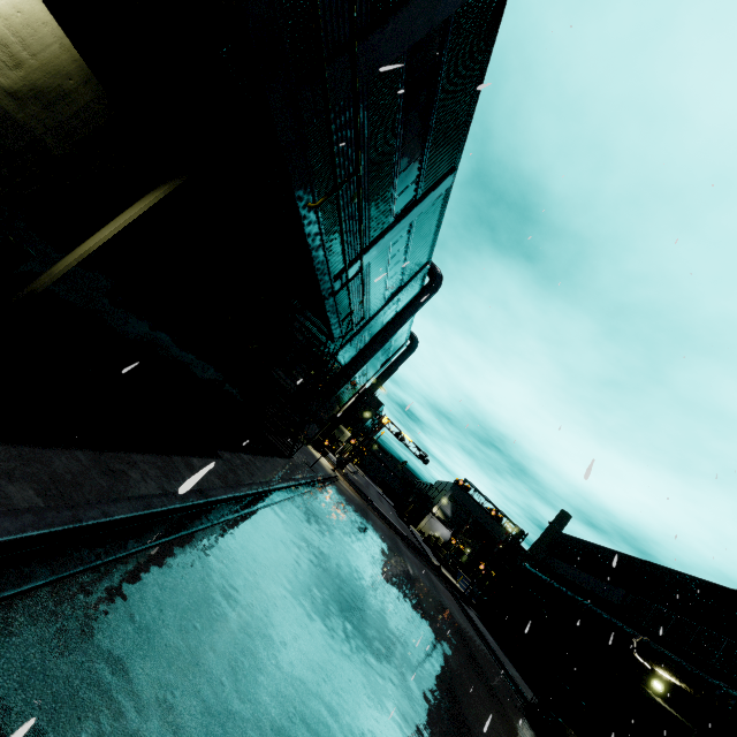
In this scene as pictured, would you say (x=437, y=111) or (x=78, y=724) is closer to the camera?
(x=78, y=724)

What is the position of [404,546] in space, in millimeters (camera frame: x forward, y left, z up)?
(35969, -3541, -17366)

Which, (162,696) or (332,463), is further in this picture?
(332,463)

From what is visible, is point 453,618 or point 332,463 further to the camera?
point 332,463

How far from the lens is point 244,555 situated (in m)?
7.39

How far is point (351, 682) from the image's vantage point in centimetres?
670

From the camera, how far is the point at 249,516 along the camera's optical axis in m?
9.34

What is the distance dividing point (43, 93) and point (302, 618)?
9.28 metres

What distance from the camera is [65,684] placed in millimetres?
3008

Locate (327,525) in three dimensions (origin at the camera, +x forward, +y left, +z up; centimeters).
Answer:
(1580, 175, -674)

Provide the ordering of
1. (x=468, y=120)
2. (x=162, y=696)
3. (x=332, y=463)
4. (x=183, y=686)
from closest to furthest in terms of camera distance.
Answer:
(x=162, y=696) → (x=183, y=686) → (x=468, y=120) → (x=332, y=463)

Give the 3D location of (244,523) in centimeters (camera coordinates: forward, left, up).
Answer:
(874, 294, -367)

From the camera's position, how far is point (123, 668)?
3.51 meters

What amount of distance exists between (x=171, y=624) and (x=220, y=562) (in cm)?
208

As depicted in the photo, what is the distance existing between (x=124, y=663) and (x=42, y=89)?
688 cm

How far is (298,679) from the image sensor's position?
5516mm

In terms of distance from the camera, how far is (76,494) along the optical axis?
14.7ft

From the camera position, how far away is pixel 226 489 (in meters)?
8.62

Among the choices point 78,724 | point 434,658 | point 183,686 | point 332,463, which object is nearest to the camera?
point 78,724

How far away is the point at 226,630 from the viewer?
5121mm

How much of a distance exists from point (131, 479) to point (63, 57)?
5.85m

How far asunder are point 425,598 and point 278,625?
1750 cm

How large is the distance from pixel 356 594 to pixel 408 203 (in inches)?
594
